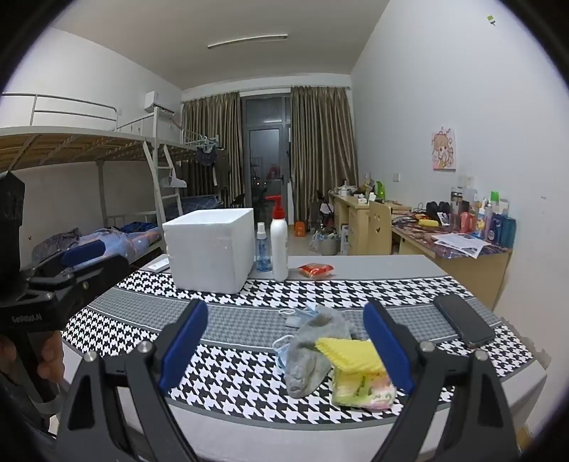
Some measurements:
Q1. Quick sanity check: the point at (145, 134) more than 5 ft out from the camera?
A1. yep

Q2. Depth reading at the point at (442, 107)?
A2. roughly 3.4 ft

Q3. What is the depth value of the point at (360, 167)?
A3. roughly 11.3 ft

Q4. Let me know the depth of the point at (377, 74).
A4. roughly 6.6 ft

Q5. Determine whether the point at (178, 105) or the point at (421, 267) is closer to the camera.
A5. the point at (421, 267)

Q6. Along the viewing direction, how far away is the point at (269, 162)?
A6. roughly 13.0 ft

Q7. What is the true 3D distance from the point at (360, 167) to the point at (178, 105)?
A7. roughly 12.4 ft

